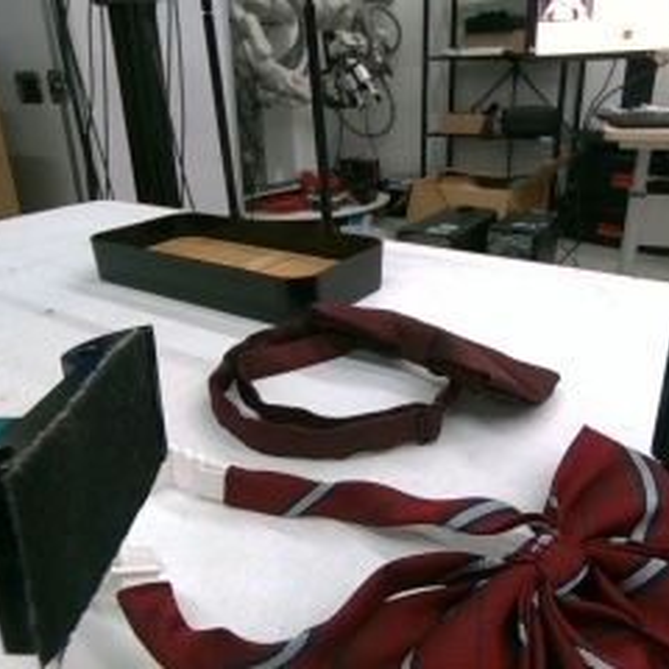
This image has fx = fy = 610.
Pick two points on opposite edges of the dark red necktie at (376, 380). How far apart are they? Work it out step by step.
Real size ≈ 14.9 cm
Edges: (210, 380), (556, 380)
Size in pixels = 556 - 210 = 346 px
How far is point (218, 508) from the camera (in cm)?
20.3
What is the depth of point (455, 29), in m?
2.966
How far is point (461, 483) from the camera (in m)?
0.212
